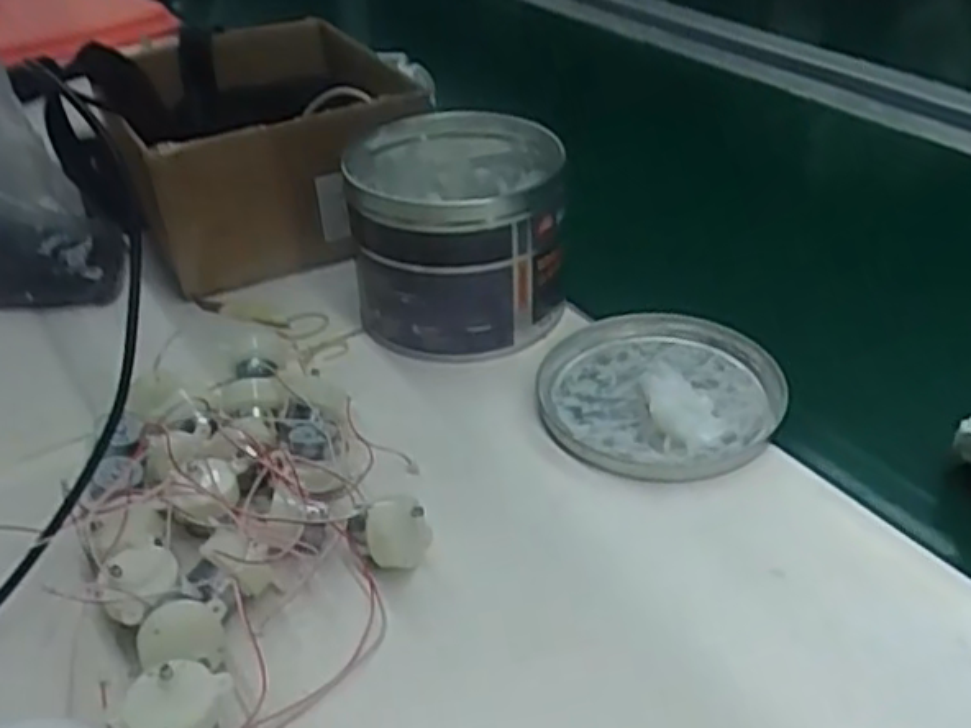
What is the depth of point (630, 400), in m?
0.504
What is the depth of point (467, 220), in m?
0.522
